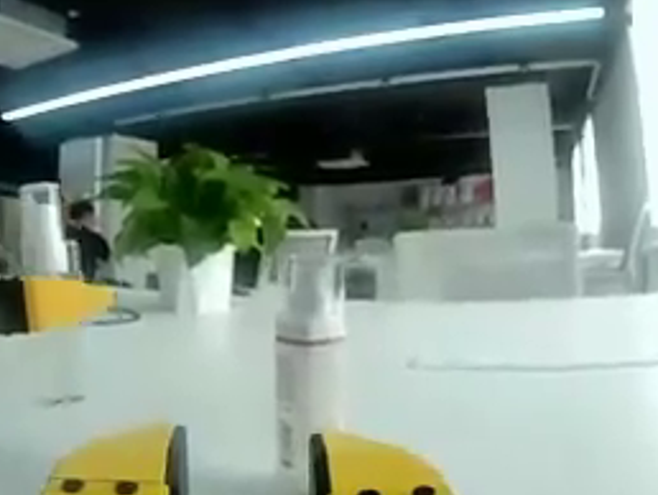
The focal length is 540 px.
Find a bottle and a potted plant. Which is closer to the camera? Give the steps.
Bottle: pixel (309, 330), depth ≈ 24.8 cm
Potted plant: pixel (202, 207), depth ≈ 93.7 cm
Comparison: 24.8 < 93.7
Answer: bottle
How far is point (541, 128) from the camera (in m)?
4.738
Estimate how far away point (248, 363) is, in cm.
55.6
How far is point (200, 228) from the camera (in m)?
0.936
